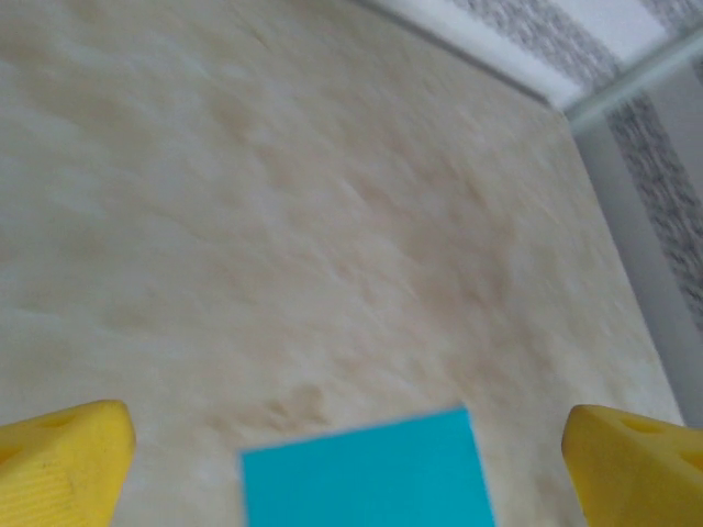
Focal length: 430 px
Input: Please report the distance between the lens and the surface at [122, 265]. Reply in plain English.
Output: The estimated depth of the surface at [122, 265] from the camera is 24.0 centimeters.
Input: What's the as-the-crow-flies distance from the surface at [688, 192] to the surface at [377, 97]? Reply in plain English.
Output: The distance from the surface at [688, 192] to the surface at [377, 97] is 54.5 centimeters.
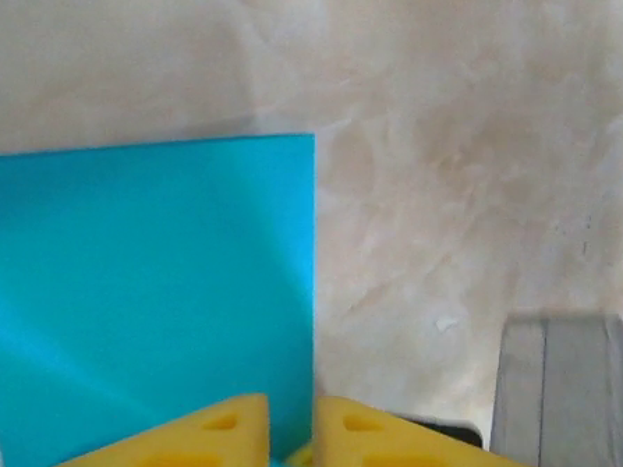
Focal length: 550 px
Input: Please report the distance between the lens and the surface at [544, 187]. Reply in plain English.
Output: The estimated depth of the surface at [544, 187] from the camera is 26.6 centimeters.
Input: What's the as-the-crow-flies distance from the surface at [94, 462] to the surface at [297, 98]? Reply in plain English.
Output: The distance from the surface at [94, 462] to the surface at [297, 98] is 12.7 centimeters.
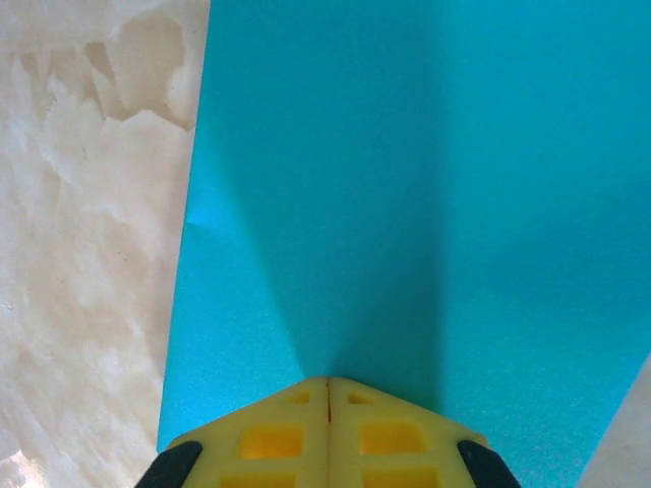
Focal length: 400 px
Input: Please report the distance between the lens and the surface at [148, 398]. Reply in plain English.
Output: The estimated depth of the surface at [148, 398] from the camera is 13.1 centimeters.
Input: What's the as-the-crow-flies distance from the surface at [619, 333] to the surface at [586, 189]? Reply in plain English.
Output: The distance from the surface at [619, 333] to the surface at [586, 189] is 2.3 centimeters.
